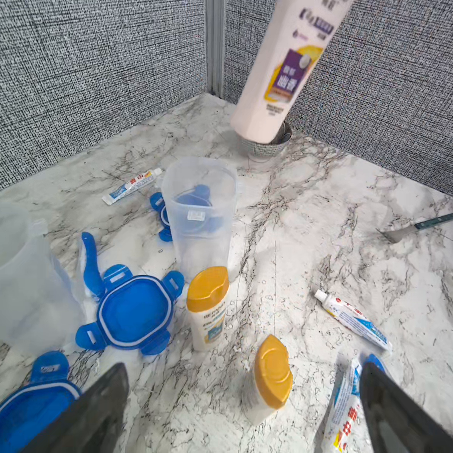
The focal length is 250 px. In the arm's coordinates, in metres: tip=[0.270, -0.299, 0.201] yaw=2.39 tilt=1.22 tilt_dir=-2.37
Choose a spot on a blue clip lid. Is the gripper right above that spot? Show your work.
Blue clip lid: pixel (37, 403)
Spot straight below the gripper: (216, 437)
Error right in the picture: about -0.168 m
Error up in the picture: about 0.023 m
Picture right, in the arm's axes = (cos(yaw), sin(yaw)) = (cos(2.39), sin(2.39)) = (-0.731, 0.683)
Picture up, in the arm's axes = (-sin(yaw), cos(yaw)) = (-0.683, -0.731)
Move = error right * picture right + error up * picture up = -0.168 * (-0.731, 0.683) + 0.023 * (-0.683, -0.731) = (0.107, -0.132) m
Goal = tip + move = (0.270, -0.299) + (0.107, -0.132) = (0.377, -0.431) m
Length of the move = sqrt(0.107^2 + (-0.132)^2) = 0.170 m
Lined up (within 0.02 m)? 0.170 >= 0.02, so no
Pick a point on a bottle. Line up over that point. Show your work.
Bottle: pixel (211, 282)
Spot straight below the gripper: (216, 437)
Error right in the picture: about -0.013 m
Error up in the picture: about 0.084 m
Picture right, in the arm's axes = (cos(yaw), sin(yaw)) = (cos(2.39), sin(2.39)) = (-0.731, 0.683)
Picture up, in the arm's axes = (-sin(yaw), cos(yaw)) = (-0.683, -0.731)
Move = error right * picture right + error up * picture up = -0.013 * (-0.731, 0.683) + 0.084 * (-0.683, -0.731) = (-0.048, -0.070) m
Goal = tip + move = (0.270, -0.299) + (-0.048, -0.070) = (0.222, -0.369) m
Length of the move = sqrt((-0.048)^2 + (-0.070)^2) = 0.085 m
Lined up before moving (within 0.02 m)? 0.085 >= 0.02, so no
